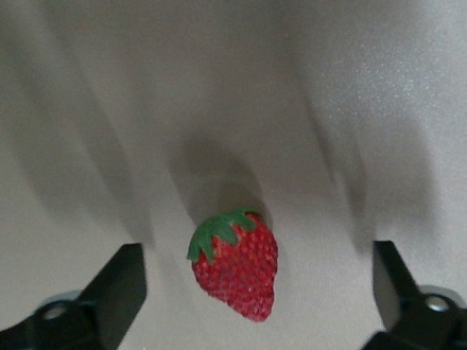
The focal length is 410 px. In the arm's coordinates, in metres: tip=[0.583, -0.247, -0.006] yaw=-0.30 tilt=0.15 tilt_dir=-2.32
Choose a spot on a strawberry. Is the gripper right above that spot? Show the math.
Strawberry: pixel (234, 247)
Spot straight below the gripper: (260, 274)
Offset right in the picture ≈ -0.006 m
Offset up in the picture ≈ 0.024 m
Picture right, in the arm's axes = (cos(yaw), sin(yaw)) = (cos(-0.30), sin(-0.30)) = (0.955, -0.296)
Picture up, in the arm's axes = (-sin(yaw), cos(yaw)) = (0.296, 0.955)
Move = offset right * picture right + offset up * picture up = -0.006 * (0.955, -0.296) + 0.024 * (0.296, 0.955) = (0.001, 0.025) m
Goal = tip + move = (0.583, -0.247) + (0.001, 0.025) = (0.584, -0.222) m
Distance to move = sqrt(0.001^2 + 0.025^2) = 0.025 m
Lined up (within 0.02 m)? 0.025 >= 0.02, so no
